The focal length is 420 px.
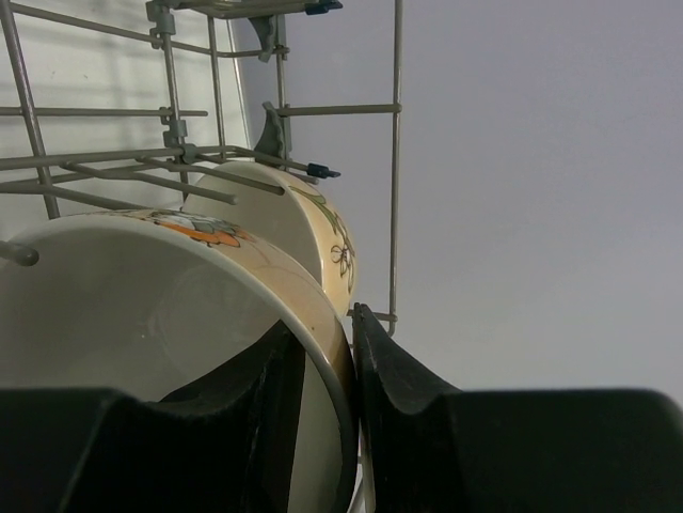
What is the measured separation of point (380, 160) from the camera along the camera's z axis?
1.370ft

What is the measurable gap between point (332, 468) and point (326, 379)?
0.041 metres

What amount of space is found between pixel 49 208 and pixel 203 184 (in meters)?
0.076

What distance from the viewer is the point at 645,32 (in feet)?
1.040

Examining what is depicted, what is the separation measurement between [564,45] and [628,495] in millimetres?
392

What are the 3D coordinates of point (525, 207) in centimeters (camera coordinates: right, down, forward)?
(17.0, -4.8, 39.3)

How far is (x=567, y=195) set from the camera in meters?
0.376

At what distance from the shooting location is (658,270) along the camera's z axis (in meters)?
0.369

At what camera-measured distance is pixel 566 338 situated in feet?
1.392

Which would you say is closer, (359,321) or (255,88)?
(359,321)

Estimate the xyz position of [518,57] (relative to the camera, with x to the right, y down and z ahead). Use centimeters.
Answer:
(14.5, -16.8, 34.7)

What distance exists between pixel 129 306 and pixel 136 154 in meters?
0.121

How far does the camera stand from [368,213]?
44.4 cm

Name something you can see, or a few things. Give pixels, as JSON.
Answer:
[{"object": "rack", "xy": [395, 160]}]

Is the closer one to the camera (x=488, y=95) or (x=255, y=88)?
(x=488, y=95)

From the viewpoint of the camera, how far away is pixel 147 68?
0.264 metres

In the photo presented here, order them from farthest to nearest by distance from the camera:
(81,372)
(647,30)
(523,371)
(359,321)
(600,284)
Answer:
(523,371), (600,284), (647,30), (81,372), (359,321)

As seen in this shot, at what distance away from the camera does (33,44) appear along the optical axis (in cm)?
19.7
